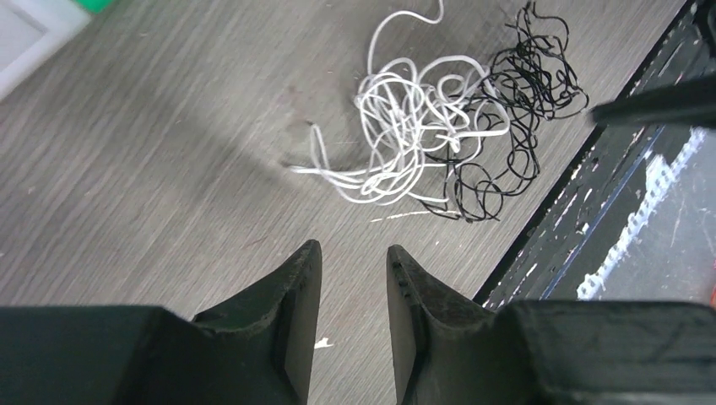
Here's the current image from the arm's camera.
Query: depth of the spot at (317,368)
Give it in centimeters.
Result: 26.8 centimeters
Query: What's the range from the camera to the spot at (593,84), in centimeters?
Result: 30.0 centimeters
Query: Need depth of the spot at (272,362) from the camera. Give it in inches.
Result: 2.5 inches
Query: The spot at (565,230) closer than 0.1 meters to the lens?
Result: no
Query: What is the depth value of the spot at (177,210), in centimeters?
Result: 20.3 centimeters
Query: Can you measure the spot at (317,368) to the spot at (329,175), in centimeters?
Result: 14.6 centimeters
